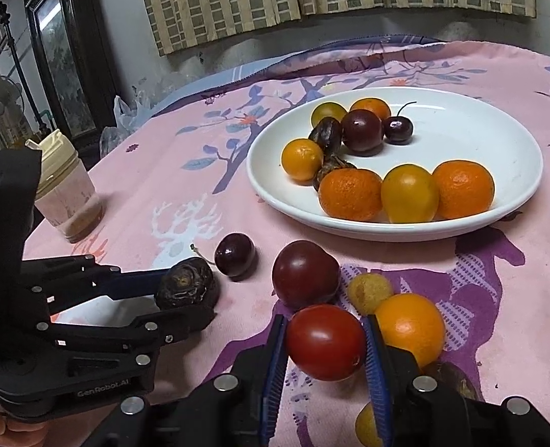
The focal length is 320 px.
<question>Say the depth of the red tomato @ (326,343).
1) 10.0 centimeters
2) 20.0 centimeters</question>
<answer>1</answer>
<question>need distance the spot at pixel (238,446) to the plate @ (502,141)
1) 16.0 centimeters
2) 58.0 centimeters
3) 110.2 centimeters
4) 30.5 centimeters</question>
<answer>4</answer>
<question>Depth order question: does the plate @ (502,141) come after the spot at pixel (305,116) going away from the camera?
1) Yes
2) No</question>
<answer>2</answer>
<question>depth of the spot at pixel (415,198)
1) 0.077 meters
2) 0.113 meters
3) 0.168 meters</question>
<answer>3</answer>
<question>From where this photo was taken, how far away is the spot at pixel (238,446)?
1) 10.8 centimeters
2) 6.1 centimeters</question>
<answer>2</answer>
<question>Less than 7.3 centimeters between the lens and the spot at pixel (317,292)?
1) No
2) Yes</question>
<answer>1</answer>
